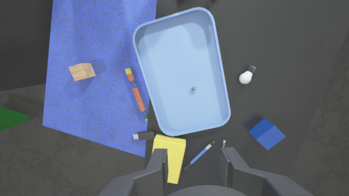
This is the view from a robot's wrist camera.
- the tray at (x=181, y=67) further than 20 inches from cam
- no
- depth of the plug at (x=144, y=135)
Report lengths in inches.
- 12.8 inches
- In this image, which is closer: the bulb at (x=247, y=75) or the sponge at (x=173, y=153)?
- the bulb
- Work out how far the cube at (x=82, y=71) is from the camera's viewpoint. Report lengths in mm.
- 281 millimetres
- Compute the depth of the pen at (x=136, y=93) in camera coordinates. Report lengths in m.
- 0.302 metres
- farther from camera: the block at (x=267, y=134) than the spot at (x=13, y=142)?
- no
